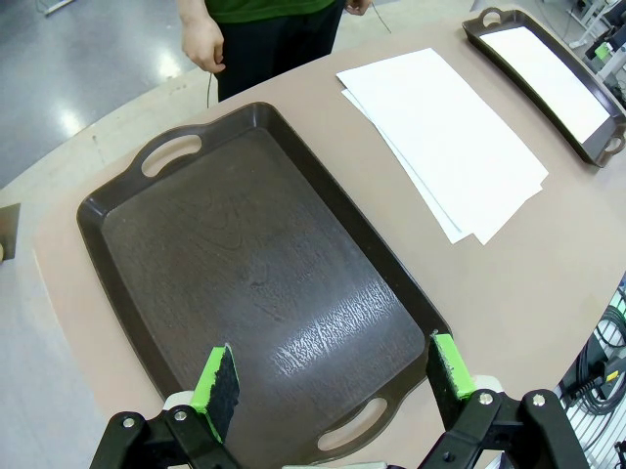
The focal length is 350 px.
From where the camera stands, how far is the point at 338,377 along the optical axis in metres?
0.353

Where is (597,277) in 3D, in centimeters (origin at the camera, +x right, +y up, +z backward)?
(45.7, -6.3, -43.2)

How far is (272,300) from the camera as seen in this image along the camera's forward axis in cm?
37.5

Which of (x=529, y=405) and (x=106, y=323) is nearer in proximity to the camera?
(x=529, y=405)

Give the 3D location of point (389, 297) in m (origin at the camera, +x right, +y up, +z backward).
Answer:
(0.088, -0.066, -0.386)

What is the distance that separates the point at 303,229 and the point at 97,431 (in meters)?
1.236

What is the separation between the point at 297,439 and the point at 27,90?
2.286 metres

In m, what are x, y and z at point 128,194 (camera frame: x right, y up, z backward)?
(-0.226, 0.054, -0.398)

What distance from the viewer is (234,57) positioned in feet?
2.228

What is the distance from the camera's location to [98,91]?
150.4 centimetres

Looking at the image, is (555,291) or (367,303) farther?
(555,291)

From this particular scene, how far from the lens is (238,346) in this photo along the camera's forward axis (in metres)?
0.355

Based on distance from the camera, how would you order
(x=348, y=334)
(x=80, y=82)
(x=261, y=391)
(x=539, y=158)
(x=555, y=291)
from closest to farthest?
(x=261, y=391) → (x=348, y=334) → (x=555, y=291) → (x=539, y=158) → (x=80, y=82)

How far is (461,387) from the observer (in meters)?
0.100

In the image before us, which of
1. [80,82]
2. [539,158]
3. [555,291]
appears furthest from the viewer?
[80,82]

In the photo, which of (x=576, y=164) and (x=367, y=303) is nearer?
(x=367, y=303)

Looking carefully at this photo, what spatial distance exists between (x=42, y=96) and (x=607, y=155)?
2.385 m

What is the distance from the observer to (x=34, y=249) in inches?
14.64

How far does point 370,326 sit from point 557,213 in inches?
14.16

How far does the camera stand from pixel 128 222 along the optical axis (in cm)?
38.9

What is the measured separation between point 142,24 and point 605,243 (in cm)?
235.6

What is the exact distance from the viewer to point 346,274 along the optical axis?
1.286 ft

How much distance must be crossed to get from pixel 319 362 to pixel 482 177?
0.341 meters
